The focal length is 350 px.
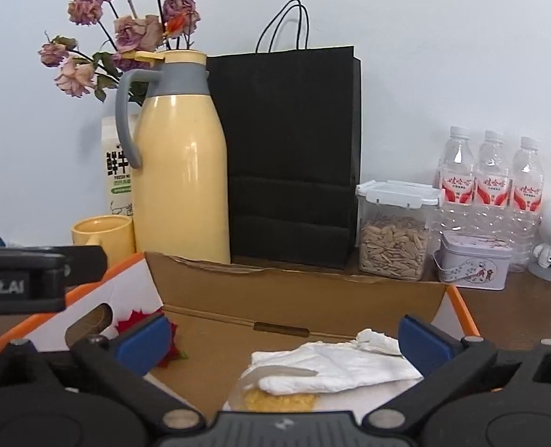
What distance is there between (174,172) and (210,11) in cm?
41.0

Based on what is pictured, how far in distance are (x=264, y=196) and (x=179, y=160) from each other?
0.16 meters

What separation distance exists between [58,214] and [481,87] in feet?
3.61

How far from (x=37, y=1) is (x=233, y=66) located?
88.8cm

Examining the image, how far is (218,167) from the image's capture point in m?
0.46

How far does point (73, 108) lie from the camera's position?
790 mm

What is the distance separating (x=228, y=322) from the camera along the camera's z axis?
36.6cm

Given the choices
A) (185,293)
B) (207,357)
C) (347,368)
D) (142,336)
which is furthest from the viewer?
(185,293)

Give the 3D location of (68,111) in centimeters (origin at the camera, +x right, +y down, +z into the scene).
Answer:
(-56.3, -30.9, 79.9)

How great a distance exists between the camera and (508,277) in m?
0.47

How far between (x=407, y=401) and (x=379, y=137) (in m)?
0.56

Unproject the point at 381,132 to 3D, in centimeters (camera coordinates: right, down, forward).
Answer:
(18.1, -15.8, 56.8)

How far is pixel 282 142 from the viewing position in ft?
1.70

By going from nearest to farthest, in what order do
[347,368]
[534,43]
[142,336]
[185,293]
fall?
[142,336] → [347,368] → [185,293] → [534,43]

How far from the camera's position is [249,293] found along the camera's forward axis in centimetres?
35.5

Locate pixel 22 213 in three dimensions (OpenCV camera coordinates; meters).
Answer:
(-0.881, -0.042, 0.984)

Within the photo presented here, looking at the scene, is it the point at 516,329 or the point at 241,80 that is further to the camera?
the point at 241,80

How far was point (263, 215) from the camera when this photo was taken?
55.3 cm

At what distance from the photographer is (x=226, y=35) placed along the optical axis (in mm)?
612

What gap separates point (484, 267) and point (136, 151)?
0.49m

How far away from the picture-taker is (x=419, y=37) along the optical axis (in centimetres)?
50.1

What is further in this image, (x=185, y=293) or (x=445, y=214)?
(x=445, y=214)

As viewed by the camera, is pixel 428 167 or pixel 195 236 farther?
pixel 428 167
